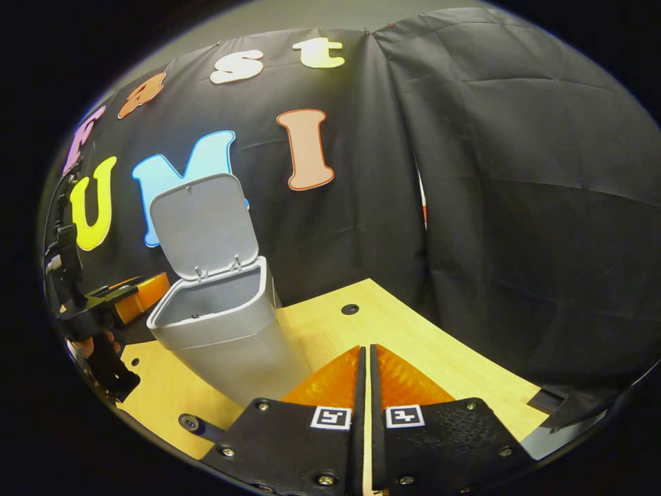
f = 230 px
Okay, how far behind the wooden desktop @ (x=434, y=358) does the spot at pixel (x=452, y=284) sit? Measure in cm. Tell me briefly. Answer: The spot at pixel (x=452, y=284) is 29.0 centimetres farther back.
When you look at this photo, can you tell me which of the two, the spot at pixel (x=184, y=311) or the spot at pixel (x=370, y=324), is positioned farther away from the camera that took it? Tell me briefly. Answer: The spot at pixel (x=370, y=324) is further.
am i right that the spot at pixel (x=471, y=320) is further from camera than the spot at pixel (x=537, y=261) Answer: Yep.
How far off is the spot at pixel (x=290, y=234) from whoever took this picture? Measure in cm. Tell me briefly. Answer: Approximately 66.8 centimetres.
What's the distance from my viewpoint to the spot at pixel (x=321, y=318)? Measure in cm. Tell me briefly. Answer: Somewhere near 61.7 centimetres.
